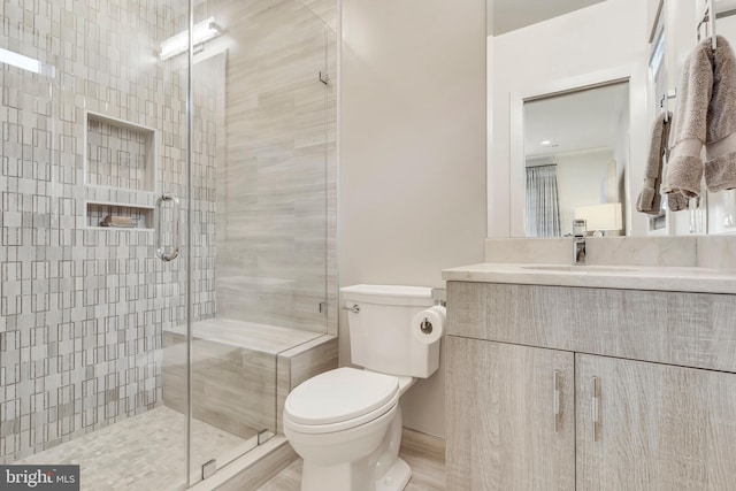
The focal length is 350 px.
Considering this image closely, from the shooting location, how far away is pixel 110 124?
5.83 feet

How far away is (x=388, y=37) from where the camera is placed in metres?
1.79

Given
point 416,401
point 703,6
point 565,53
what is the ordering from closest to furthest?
point 703,6
point 565,53
point 416,401

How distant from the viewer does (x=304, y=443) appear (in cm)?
110

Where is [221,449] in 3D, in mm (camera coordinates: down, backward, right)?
(881, -1508, -635)

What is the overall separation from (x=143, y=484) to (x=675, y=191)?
2.07m

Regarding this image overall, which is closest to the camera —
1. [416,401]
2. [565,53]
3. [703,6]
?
[703,6]

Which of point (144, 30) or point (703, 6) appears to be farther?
point (144, 30)

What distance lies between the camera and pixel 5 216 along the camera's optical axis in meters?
1.39

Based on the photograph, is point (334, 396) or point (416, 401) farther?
point (416, 401)

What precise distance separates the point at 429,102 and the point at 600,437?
1.45m

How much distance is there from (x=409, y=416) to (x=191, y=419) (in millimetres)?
1010

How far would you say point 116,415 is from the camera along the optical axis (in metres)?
1.71

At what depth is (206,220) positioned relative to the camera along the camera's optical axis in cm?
179

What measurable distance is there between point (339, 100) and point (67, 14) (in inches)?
49.8

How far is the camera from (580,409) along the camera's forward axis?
0.91 m

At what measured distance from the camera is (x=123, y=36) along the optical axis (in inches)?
68.9

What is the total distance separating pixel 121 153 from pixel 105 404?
1.25m

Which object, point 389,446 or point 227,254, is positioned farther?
point 227,254

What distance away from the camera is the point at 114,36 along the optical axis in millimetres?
1723

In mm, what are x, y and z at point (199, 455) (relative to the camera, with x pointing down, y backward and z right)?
(866, -1434, -694)

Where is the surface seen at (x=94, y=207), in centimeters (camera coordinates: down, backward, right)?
(-18, -169, -133)

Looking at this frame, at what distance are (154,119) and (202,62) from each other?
0.40 metres
